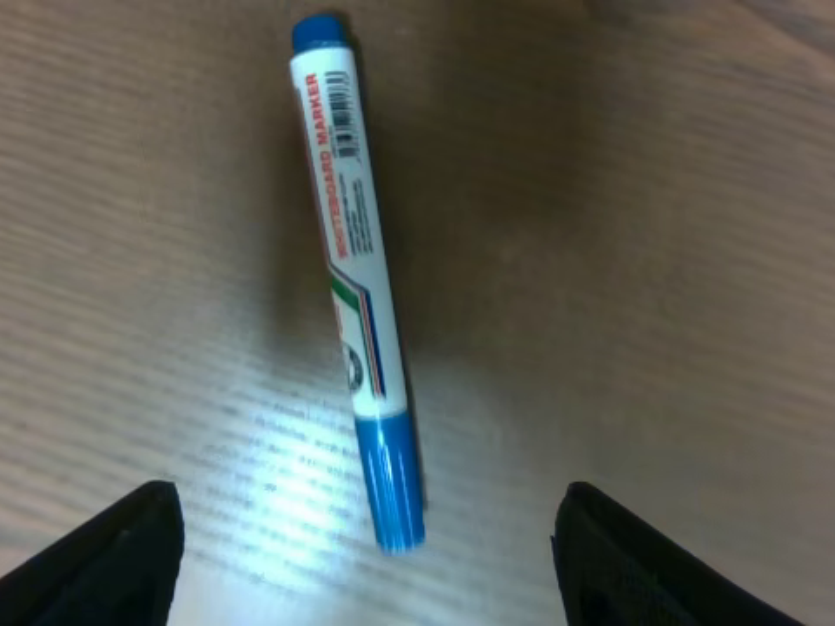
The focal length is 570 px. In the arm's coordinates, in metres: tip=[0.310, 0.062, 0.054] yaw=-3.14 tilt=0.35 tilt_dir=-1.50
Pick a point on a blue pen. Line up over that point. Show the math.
Blue pen: at (322, 63)
Where the gripper would land: (365, 422)
Offset right in the image ≈ -0.011 m
Offset up in the image ≈ 0.089 m
Image right, in the arm's axes = (cos(yaw), sin(yaw)) = (cos(-3.14), sin(-3.14)) = (-1.000, -0.002)
Image up, in the arm's axes = (-sin(yaw), cos(yaw)) = (0.002, -1.000)
Move = offset right × image right + offset up × image up = -0.011 × (-1.000, -0.002) + 0.089 × (0.002, -1.000) = (0.011, -0.089) m
Target = tip + move = (0.310, 0.062) + (0.011, -0.089) = (0.321, -0.027) m
Distance to move = √(0.011² + (-0.089)²) = 0.090 m
Lined up to begin with (within 0.02 m)? 0.090 ≥ 0.02, so no
